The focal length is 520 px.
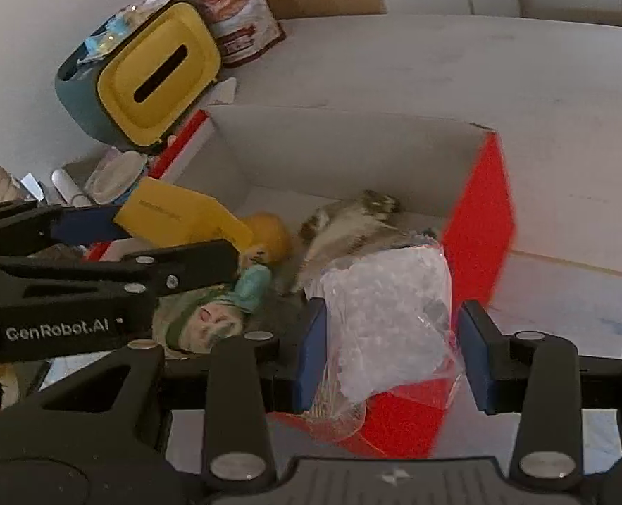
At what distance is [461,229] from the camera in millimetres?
289

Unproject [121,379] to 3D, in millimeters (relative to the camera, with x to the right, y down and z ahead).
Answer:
(-33, 22, 85)

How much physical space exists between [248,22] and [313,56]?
103mm

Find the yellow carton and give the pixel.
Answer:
(165, 213)

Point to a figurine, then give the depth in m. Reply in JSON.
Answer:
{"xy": [209, 313], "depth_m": 0.402}

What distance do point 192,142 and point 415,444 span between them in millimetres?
308

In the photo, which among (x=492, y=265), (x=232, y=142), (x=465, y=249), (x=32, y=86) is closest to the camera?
(x=465, y=249)

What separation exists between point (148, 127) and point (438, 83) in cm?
33.9

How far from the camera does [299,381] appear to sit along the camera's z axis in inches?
3.56

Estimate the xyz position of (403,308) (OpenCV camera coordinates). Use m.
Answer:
(0.022, 0.014, 0.125)

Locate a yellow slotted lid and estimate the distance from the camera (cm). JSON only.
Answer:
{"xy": [152, 75], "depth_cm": 58.1}

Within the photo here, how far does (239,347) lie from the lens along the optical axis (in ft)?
0.302

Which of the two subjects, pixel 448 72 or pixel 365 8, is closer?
pixel 448 72

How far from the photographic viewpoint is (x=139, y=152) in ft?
1.990

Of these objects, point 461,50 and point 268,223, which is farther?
point 461,50

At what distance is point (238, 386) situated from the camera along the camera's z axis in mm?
79

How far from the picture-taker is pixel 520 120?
1.442ft

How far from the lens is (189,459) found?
373mm

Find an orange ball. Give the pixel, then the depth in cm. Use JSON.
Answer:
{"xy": [269, 233], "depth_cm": 42.2}

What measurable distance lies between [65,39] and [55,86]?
0.222 ft

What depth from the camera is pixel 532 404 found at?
0.225ft
